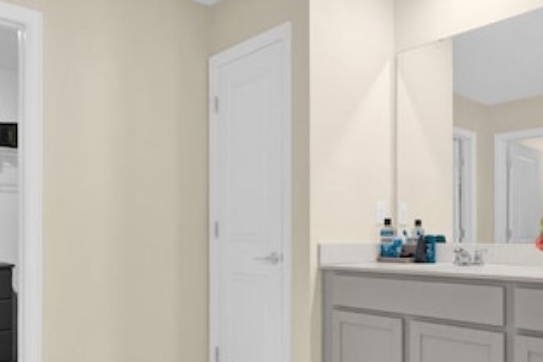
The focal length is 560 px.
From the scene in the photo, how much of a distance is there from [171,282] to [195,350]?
1.47 feet

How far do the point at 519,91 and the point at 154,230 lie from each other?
2104mm

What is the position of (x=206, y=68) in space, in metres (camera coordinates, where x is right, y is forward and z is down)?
(-0.38, 3.59, -0.68)

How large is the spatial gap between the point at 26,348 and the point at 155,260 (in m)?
0.79

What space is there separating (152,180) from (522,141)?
202 centimetres

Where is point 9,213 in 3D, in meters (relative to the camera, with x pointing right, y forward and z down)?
(-2.20, 5.08, 0.30)

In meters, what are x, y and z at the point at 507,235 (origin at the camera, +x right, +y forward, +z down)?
(1.14, 2.58, 0.26)

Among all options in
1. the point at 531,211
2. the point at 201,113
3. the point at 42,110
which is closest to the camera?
the point at 531,211

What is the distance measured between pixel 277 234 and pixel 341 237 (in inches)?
13.7

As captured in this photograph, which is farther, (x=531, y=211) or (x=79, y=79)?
(x=79, y=79)

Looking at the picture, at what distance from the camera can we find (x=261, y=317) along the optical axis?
10.0 ft

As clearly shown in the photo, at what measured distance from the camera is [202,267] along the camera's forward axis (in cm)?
347

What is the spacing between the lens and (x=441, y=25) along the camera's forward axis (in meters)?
2.92

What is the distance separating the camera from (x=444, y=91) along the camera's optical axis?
2890 mm

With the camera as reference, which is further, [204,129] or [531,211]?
[204,129]

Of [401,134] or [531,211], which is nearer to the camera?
[531,211]

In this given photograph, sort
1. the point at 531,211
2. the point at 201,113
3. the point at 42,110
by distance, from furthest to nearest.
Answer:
the point at 201,113 → the point at 42,110 → the point at 531,211

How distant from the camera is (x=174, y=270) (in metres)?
3.36

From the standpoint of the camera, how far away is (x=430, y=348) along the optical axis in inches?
87.9

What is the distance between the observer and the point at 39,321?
2.86m

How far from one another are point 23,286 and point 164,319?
30.8 inches

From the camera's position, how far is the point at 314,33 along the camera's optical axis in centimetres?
284

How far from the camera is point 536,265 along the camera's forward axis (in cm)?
243
